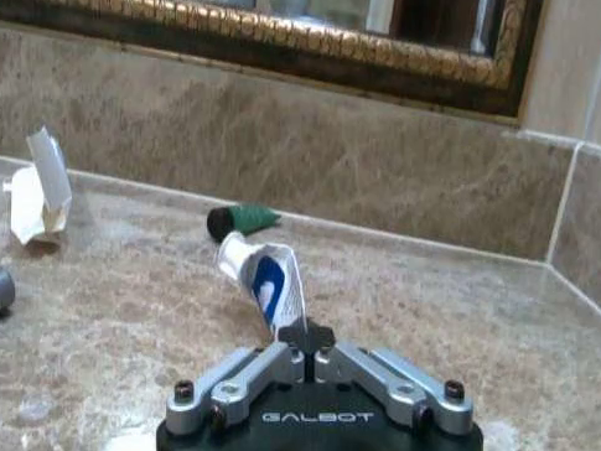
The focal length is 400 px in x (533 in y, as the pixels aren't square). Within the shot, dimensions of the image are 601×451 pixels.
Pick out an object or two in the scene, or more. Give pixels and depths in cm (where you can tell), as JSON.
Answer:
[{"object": "small white-and-blue tube", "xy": [269, 281], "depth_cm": 29.0}, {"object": "flat white packet", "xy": [40, 193]}]

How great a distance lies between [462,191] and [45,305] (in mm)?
455

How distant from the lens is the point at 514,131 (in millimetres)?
500

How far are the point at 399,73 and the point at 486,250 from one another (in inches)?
8.10

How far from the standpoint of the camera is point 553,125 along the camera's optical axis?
1.657 feet

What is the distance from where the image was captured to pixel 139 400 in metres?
0.228

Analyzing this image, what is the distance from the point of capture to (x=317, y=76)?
1.589 ft

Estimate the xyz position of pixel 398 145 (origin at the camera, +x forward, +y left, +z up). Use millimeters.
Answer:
(500, -120, 74)

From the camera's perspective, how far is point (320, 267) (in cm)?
41.3

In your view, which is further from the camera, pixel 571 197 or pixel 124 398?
pixel 571 197

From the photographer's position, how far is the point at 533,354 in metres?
0.347

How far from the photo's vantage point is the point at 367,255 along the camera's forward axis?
45.8 cm

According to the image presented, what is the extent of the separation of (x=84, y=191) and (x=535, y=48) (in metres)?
0.545

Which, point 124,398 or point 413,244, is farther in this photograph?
point 413,244

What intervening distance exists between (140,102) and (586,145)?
21.50 inches

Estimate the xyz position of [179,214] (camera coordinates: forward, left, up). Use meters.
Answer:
(0.455, 0.139, 0.009)

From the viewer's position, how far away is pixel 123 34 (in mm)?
471

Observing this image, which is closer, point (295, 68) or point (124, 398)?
point (124, 398)
